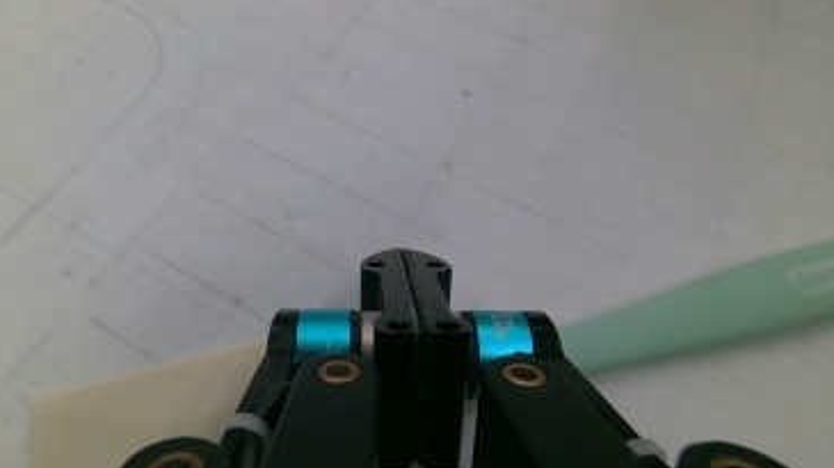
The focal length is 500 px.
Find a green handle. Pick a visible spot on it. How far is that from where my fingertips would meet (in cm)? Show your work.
Where the fingertips would meet: at (396, 304), depth ≈ 11.4 cm
Green handle: at (768, 295), depth ≈ 12.0 cm
Forward = object depth − fingertip depth = 12.0 − 11.4 = 0.6 cm
Right of the fingertips ≈ 9.1 cm
Down from the fingertips ≈ -0.2 cm
Distance = √(forward² + right² + down²) = √(0.6² + 9.1² + (-0.2)²) = 9.1 cm
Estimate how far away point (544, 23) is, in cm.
16.1
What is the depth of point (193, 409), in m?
0.10
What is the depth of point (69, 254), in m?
0.12
